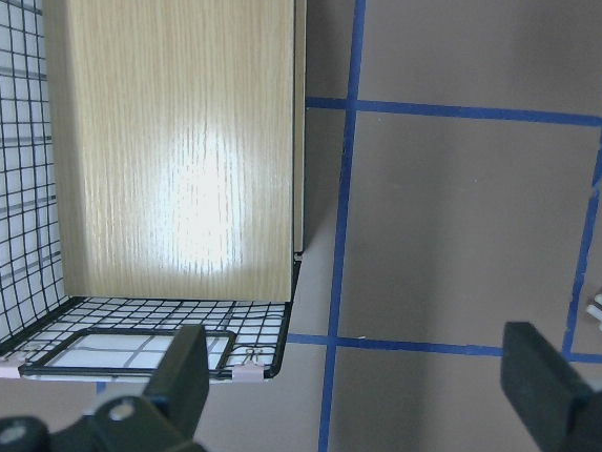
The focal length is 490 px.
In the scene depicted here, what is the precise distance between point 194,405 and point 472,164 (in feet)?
1.309

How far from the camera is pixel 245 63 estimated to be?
15.64 inches

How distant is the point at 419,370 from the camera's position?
19.31 inches

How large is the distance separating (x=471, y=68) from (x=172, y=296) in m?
0.343

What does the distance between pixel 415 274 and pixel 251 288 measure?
0.163 m

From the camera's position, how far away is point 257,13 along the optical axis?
1.289ft

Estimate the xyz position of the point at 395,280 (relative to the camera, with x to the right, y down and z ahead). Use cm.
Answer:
(9.3, 5.3, 47.9)

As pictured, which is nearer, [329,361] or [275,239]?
[275,239]

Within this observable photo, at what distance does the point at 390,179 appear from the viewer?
1.525 ft

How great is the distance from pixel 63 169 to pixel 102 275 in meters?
0.096

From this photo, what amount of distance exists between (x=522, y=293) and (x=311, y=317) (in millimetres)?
210

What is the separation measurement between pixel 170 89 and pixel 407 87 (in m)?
0.214

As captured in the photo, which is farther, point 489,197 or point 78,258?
point 489,197

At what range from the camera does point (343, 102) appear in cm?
45.4

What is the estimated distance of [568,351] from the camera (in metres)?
0.480

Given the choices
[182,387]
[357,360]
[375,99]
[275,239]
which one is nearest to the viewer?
[182,387]

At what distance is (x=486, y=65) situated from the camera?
0.447 meters

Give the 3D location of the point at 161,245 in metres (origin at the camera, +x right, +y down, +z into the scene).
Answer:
(-0.119, 0.017, 0.419)

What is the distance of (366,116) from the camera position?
457 mm

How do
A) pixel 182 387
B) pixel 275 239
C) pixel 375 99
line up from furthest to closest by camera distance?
pixel 375 99, pixel 275 239, pixel 182 387

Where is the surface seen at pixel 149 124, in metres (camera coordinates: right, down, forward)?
(-0.125, -0.084, 0.403)

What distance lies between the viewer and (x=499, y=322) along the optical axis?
480 millimetres

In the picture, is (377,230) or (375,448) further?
(375,448)
